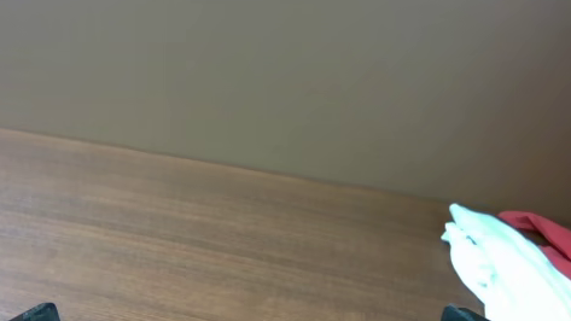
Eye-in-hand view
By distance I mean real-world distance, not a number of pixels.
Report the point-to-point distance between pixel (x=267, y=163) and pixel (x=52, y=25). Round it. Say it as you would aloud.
fifteen inches
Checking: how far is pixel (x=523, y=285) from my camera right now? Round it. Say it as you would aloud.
sixteen inches
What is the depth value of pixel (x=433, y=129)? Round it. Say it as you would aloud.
twenty-three inches
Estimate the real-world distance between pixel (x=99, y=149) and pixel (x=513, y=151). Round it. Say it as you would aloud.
twenty-five inches
